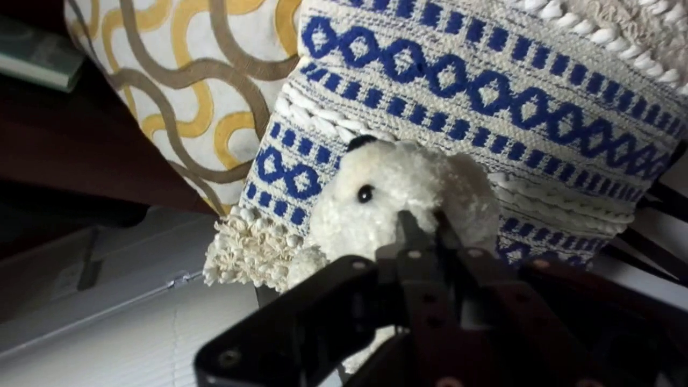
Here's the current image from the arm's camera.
Depth reading at the bear at (371, 199)? Reply in plain English.
Answer:
The estimated depth of the bear at (371, 199) from the camera is 184 millimeters.
From the camera's point of view, how much farther is point (571, 94) than point (416, 315)? Reply in plain English.
Answer:
The depth gap between point (416, 315) and the farther point (571, 94) is 270 millimeters.
Point (17, 128) or point (399, 244): which one is nearer the camera? Reply in plain English.
Answer:
Measured from the camera, the closer of point (17, 128) and point (399, 244) is point (399, 244).
